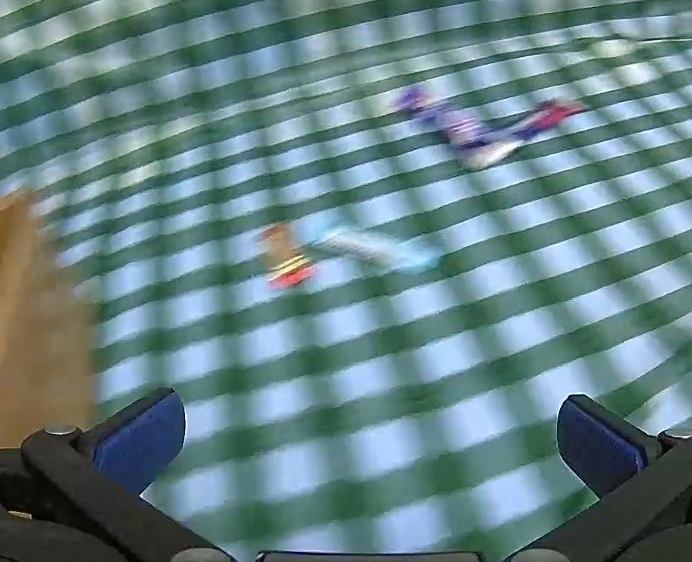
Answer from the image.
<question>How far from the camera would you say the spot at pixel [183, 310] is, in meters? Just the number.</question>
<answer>0.492</answer>
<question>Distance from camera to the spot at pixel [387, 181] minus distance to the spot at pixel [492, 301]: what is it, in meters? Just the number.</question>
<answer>0.127</answer>
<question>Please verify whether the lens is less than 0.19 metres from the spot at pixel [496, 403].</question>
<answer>No.</answer>
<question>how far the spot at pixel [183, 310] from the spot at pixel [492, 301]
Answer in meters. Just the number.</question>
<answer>0.262</answer>
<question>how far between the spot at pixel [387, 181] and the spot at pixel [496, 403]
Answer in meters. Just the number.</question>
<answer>0.274</answer>
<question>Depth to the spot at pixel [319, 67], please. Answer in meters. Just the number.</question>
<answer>0.686</answer>
